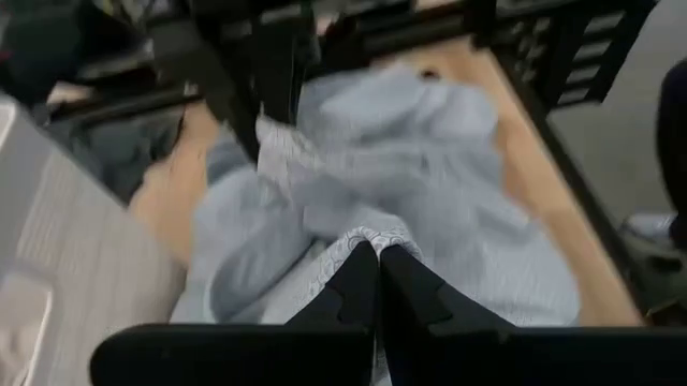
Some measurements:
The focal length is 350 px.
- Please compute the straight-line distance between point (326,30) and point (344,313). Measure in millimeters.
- 490 millimetres
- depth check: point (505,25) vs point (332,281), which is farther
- Point (505,25)
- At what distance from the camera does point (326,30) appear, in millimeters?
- 481 millimetres
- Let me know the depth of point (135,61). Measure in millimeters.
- 172 millimetres
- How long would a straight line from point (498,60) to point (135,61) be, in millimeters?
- 438 millimetres
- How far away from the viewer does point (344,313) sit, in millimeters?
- 61 millimetres
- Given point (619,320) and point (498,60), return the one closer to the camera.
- Point (619,320)
